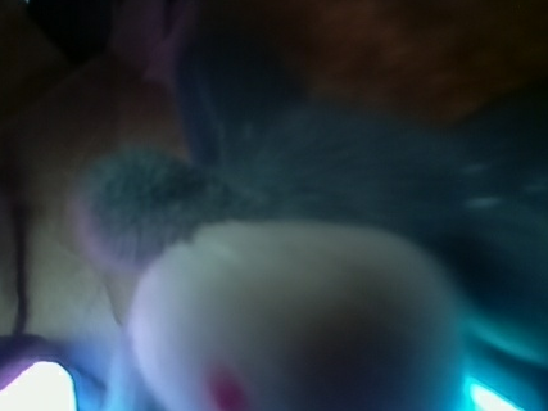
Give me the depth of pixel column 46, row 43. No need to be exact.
approx. 8 cm
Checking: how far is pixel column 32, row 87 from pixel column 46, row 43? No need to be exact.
approx. 1 cm
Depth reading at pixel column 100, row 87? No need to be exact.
approx. 8 cm
